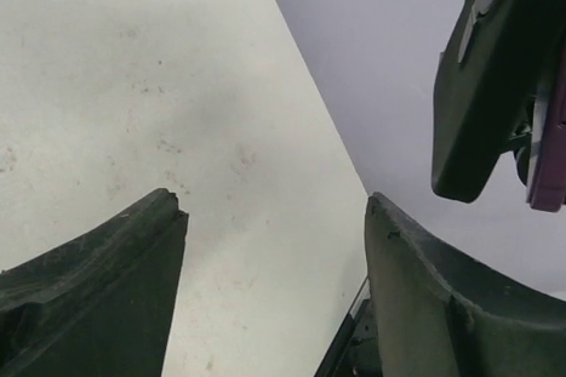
(1) For alignment with the purple phone case at (564, 92), would you move the gripper left or right? Format: JSON
Solution: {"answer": "right"}
(2) Depth reading at the purple phone case at (564, 92)? Report lengths in centimeters. Format: JSON
Solution: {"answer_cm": 11.8}
